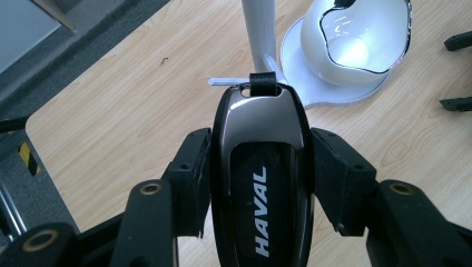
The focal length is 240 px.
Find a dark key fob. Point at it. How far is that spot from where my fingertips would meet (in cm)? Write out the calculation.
Where the fingertips would meet: pixel (256, 149), depth ≈ 11.4 cm
Dark key fob: pixel (261, 154), depth ≈ 9.5 cm
Ahead = object depth − fingertip depth = 9.5 − 11.4 = -1.9 cm
Right of the fingertips ≈ 0.0 cm
Down from the fingertips ≈ 0.1 cm
Total distance = √(ahead² + right² + down²) = √((-1.9)² + 0.0² + 0.1²) = 1.9 cm
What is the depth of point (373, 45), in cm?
35.0
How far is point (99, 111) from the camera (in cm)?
42.4
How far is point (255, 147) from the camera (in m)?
0.096
